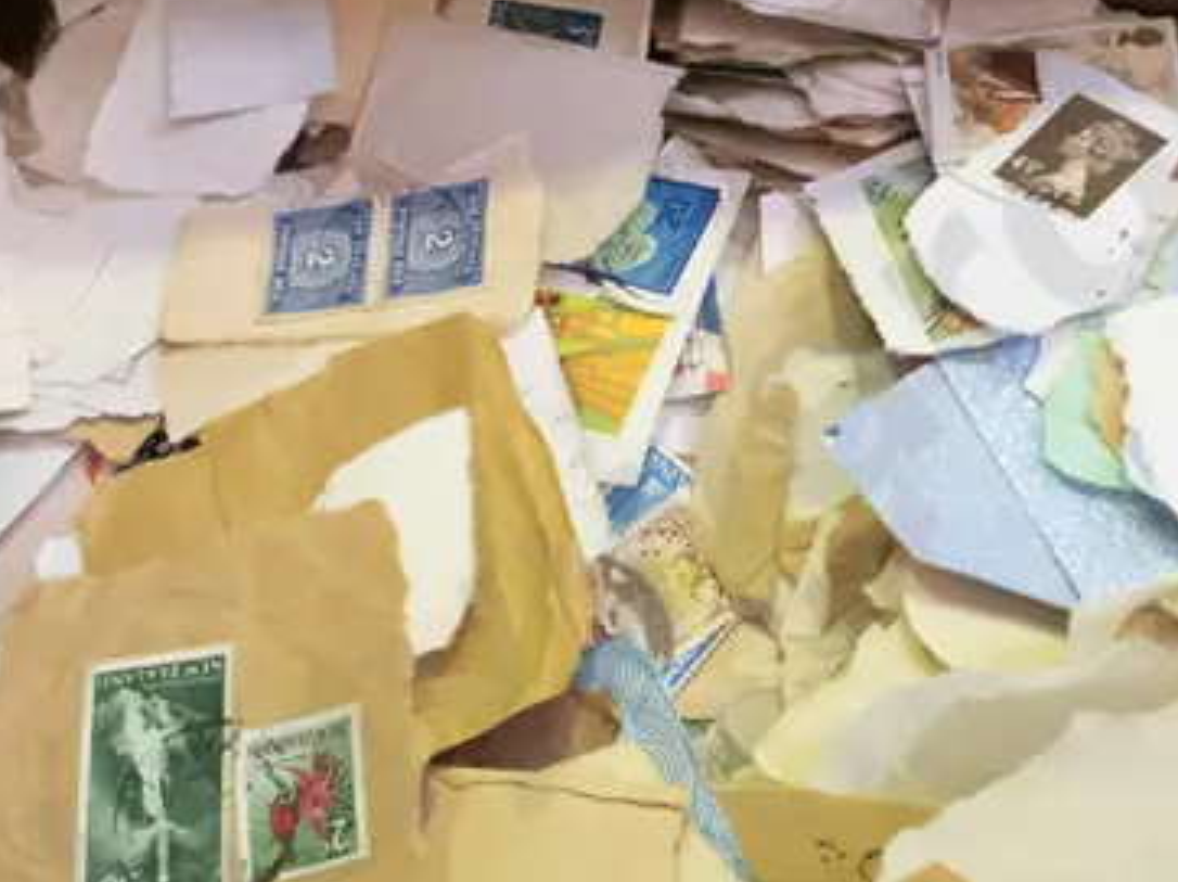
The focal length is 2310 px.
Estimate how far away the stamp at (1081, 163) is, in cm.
37.0
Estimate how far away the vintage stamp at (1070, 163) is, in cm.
37.0
